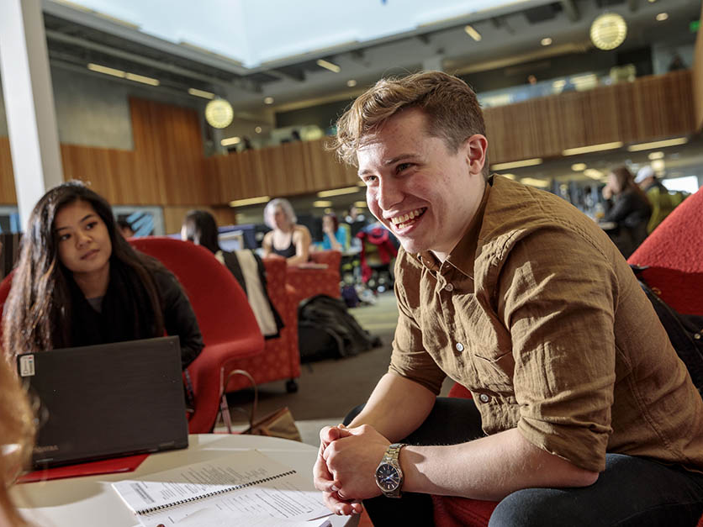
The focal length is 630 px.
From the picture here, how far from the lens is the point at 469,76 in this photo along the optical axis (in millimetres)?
14703

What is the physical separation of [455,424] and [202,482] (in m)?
0.58

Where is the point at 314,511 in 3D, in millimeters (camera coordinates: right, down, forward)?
(-66, 441, 1110)

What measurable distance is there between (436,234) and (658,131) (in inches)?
468

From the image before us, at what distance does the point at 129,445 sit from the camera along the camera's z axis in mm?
1493

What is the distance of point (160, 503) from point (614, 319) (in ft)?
2.92

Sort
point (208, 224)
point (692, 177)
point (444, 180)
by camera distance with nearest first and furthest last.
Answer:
point (444, 180) < point (208, 224) < point (692, 177)

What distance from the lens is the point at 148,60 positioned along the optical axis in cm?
1250

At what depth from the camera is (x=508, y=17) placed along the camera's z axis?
1202 centimetres

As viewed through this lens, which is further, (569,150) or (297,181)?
(297,181)

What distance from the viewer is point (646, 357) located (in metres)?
1.11

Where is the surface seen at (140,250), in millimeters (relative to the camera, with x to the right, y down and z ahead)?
(-900, -54, 2660)

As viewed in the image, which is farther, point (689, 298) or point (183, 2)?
point (183, 2)

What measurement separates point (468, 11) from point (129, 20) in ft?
19.4

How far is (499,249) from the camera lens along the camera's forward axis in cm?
106

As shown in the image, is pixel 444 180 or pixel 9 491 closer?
pixel 9 491

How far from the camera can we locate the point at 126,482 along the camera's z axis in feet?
4.33

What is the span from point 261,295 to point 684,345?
300 cm

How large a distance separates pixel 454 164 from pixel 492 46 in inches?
523

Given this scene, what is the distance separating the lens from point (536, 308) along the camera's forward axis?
100 centimetres

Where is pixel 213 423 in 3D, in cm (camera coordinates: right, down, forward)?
(-49, 57, 223)

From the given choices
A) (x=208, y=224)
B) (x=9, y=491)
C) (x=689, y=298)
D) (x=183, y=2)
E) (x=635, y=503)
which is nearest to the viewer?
(x=9, y=491)

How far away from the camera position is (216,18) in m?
11.9
